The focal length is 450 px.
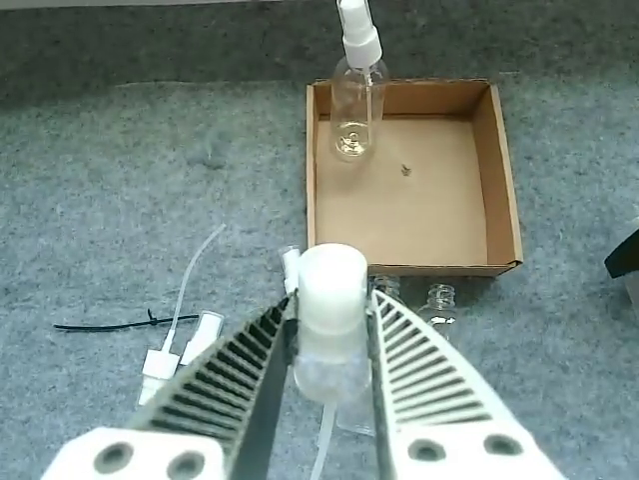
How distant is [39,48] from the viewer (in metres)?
0.43

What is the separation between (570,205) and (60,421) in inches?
17.06

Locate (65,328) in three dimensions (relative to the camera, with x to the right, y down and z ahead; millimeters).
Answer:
(-195, 68, 349)

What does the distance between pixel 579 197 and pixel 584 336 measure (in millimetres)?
116

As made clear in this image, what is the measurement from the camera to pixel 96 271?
36.4cm

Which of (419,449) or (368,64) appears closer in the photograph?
(419,449)

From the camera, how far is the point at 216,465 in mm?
72

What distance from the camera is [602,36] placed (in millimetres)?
434

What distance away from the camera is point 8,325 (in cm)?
35.1

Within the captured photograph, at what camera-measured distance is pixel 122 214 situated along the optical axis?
1.245 feet

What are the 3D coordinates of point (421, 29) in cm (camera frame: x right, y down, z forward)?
(9.9, -20.2, 43.7)

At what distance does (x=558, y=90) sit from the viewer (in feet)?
1.36

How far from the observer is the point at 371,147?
1.251 feet

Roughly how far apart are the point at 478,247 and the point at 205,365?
309 mm

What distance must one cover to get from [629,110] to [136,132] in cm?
44.5

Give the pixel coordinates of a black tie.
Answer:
(100, 328)

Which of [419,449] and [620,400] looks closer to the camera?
[419,449]

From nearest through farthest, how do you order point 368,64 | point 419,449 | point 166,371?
point 419,449 → point 368,64 → point 166,371
